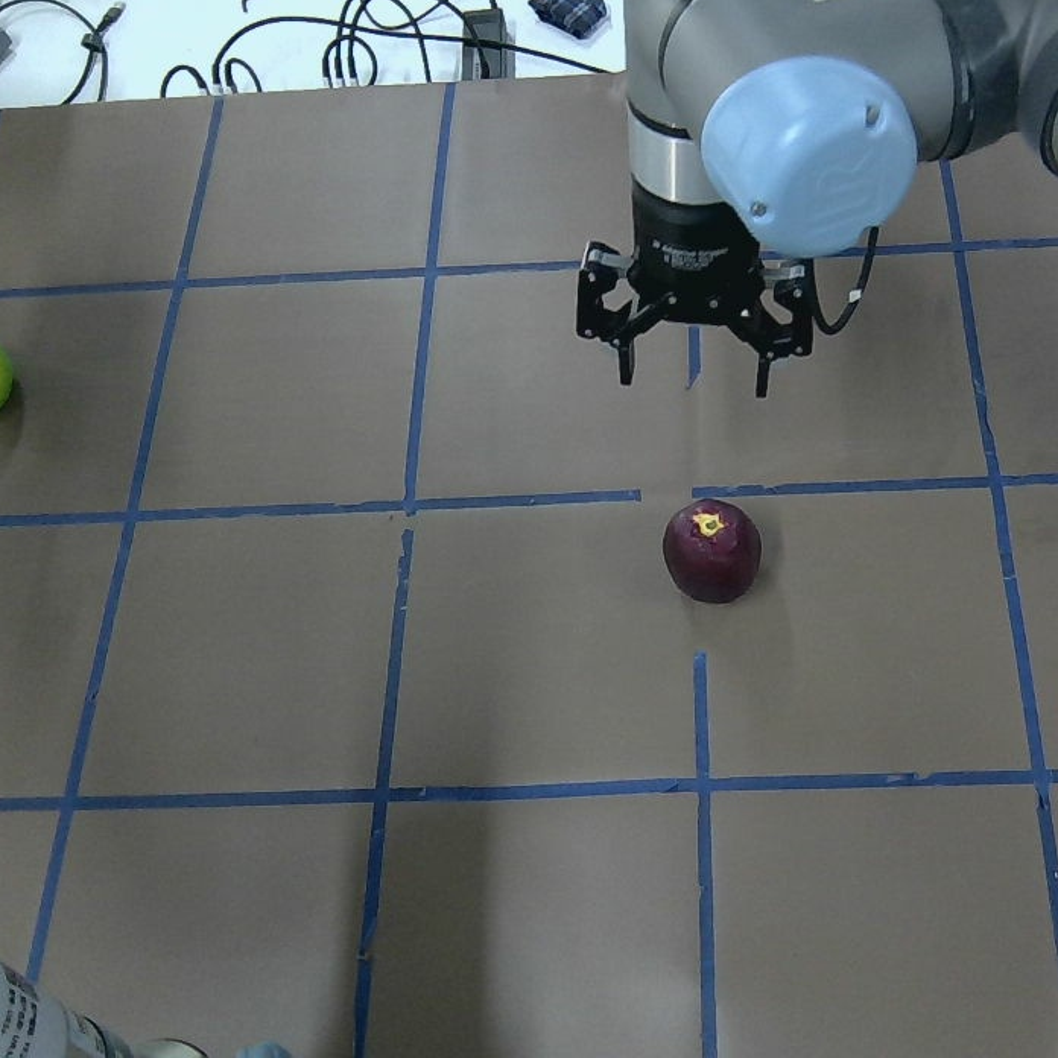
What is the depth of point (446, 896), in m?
0.77
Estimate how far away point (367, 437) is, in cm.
92.2
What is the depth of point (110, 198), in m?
1.05
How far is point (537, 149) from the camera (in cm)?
104.4
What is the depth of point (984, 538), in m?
0.86
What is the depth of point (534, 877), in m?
0.77
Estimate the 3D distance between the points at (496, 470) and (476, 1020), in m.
0.42
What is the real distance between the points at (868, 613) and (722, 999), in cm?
30.0
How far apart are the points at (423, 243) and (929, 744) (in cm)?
64.0
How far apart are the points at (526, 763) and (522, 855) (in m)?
0.07
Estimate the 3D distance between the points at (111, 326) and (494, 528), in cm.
43.4
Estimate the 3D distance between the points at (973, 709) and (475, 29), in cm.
91.0
